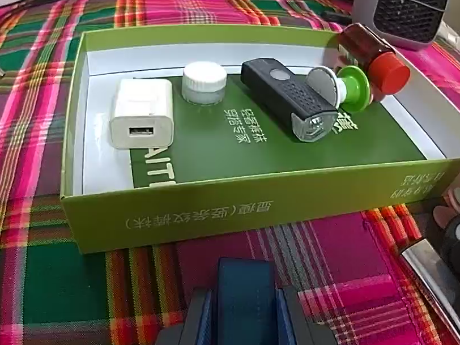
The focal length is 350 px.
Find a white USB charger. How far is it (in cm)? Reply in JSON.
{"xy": [143, 111], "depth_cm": 16.2}
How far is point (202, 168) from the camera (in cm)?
17.2
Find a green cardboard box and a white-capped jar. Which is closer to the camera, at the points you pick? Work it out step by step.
Green cardboard box: at (271, 199), depth ≈ 14.0 cm
White-capped jar: at (205, 83), depth ≈ 19.3 cm
Compare the depths: 14.0 < 19.3
Closer: green cardboard box
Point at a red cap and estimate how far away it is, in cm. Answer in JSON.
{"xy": [378, 63], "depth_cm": 21.0}
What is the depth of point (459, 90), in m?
0.32
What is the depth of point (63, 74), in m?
0.21
